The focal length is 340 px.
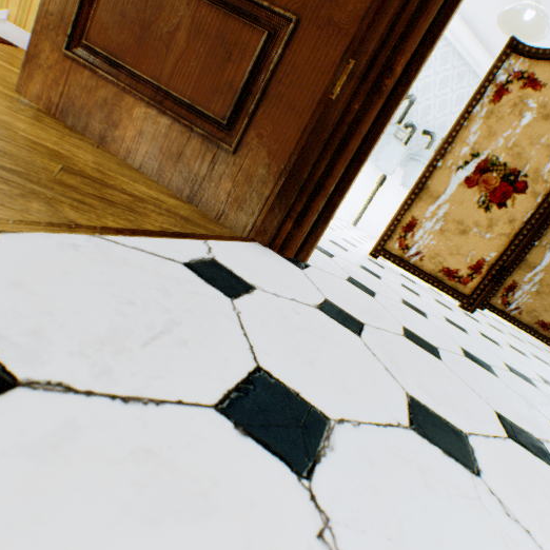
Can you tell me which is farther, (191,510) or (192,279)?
(192,279)

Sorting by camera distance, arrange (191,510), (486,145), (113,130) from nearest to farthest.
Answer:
(191,510), (113,130), (486,145)

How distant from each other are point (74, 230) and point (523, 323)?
4428 mm

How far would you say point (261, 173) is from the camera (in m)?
1.20

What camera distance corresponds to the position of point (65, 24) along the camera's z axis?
136 centimetres

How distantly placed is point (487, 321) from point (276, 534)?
3.36 meters

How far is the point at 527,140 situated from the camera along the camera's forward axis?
8.28ft

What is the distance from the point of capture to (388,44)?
1083mm

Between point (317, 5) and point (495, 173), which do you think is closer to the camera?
point (317, 5)

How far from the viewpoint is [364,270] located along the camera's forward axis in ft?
6.70

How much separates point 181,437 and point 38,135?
45.1 inches

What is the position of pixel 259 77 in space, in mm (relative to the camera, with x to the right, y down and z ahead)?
(-52, -686, 1159)

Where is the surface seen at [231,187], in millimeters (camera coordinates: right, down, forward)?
(-160, -326, 1244)

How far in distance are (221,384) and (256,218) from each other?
0.83m

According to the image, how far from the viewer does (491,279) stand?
281 cm

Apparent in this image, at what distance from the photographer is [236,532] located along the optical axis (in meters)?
0.31

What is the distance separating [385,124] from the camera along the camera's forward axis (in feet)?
4.00

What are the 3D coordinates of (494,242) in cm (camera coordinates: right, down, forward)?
(183, -27, 275)

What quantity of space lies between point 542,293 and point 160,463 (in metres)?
4.45

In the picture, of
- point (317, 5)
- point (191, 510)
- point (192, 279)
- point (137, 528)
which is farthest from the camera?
point (317, 5)

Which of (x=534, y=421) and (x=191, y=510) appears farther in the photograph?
(x=534, y=421)

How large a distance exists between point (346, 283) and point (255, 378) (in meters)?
0.99

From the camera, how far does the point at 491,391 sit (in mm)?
1137
